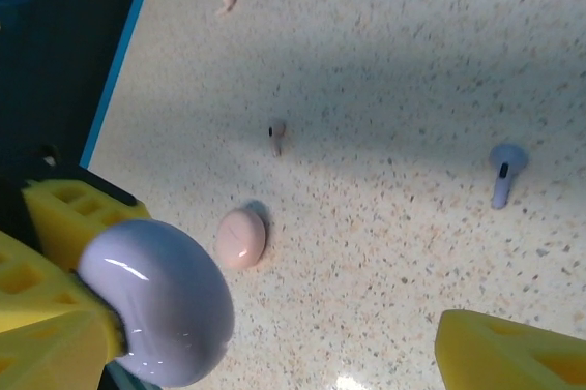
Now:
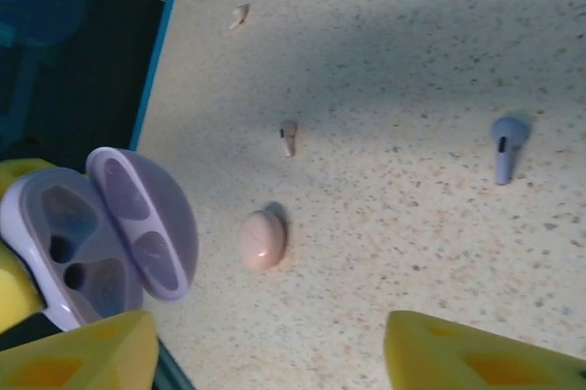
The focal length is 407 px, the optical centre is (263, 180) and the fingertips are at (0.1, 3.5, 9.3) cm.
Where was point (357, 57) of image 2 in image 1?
[355, 63]
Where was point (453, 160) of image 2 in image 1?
[449, 179]
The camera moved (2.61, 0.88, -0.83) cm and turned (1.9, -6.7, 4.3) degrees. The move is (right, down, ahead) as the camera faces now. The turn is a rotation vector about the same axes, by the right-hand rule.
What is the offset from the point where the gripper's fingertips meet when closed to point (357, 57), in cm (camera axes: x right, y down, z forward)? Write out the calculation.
In image 1: (355, 63)
Lens distortion: small
With the camera's turn undone = (355, 63) rotated by (-1.9, 6.7, -4.3) degrees = (397, 65)
Disparity in x = 397 - 357 = 40 px
Pixels from centre = 397 - 263 = 134 px
Depth = (focal length × move right - pixels from centre × move ahead) / disparity = (407 × 2.61 - 134 × (-0.83)) / 40 = (1062.27 - (-111.22)) / 40 = 1173.49 / 40 = 29.3 cm
Right of the camera = (x - centre x) × depth / focal length = (357 - 263) × 29.3 / 407 = 6.8 cm
Down from the camera = (y - centre y) × depth / focal length = (57 - 180) × 29.3 / 407 = -8.9 cm
From the fingertips = (right, down, depth) - fingertips = (6.8, -8.9, 29.3) - (0.1, 3.5, 9.3) = (6.7, -12.4, 20.0) cm
Between the fingers? no
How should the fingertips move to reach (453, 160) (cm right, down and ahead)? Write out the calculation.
In image 1: (449, 179)
Lens distortion: small
With the camera's turn undone = (449, 179) rotated by (-1.9, 6.7, -4.3) degrees = (510, 176)
Disparity in x = 510 - 453 = 57 px
Pixels from centre = 510 - 263 = 247 px
Depth = (focal length × move right - pixels from centre × move ahead) / disparity = (407 × 2.61 - 247 × (-0.83)) / 57 = (1062.27 - (-205.01)) / 57 = 1267.28 / 57 = 22.2 cm
Right of the camera = (x - centre x) × depth / focal length = (453 - 263) × 22.2 / 407 = 10.4 cm
Down from the camera = (y - centre y) × depth / focal length = (160 - 180) × 22.2 / 407 = -1.1 cm
From the fingertips = (right, down, depth) - fingertips = (10.4, -1.1, 22.2) - (0.1, 3.5, 9.3) = (10.3, -4.6, 12.9) cm
Between the fingers? no
